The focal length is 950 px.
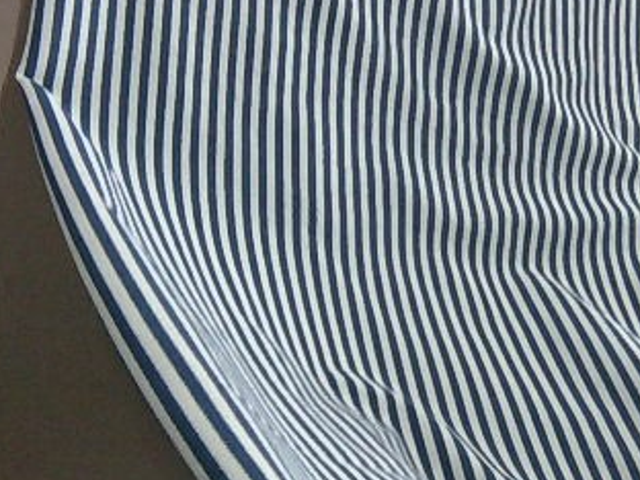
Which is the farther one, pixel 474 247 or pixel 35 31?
pixel 474 247

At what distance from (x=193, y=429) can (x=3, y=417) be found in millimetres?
100

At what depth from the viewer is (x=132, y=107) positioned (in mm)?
321

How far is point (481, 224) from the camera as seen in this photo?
35.8cm

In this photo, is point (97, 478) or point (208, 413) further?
point (97, 478)

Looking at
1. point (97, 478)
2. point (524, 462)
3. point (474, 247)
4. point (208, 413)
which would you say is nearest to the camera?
point (208, 413)

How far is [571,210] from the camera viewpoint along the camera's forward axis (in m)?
0.374

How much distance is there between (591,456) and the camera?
33.6 centimetres

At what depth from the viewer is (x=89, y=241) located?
269mm

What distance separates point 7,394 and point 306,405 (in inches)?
3.69

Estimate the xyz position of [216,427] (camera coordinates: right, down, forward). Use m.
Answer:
(-0.024, 0.044, 0.224)

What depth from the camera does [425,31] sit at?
365mm

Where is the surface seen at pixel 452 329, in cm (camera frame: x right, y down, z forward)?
(4.8, 3.2, 34.4)

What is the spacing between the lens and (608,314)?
36.9 centimetres

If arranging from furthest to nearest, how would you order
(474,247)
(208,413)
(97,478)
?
(474,247), (97,478), (208,413)

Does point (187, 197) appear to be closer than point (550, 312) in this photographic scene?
Yes

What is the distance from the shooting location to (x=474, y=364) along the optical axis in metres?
0.340

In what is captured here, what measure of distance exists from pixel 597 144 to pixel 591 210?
0.028m

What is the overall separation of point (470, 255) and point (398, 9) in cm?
9.7

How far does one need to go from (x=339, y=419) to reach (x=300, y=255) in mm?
59

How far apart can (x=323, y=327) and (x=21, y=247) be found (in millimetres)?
102

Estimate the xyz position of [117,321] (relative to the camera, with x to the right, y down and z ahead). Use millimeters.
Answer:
(-53, 21, 253)

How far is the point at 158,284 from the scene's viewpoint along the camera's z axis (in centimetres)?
26.0
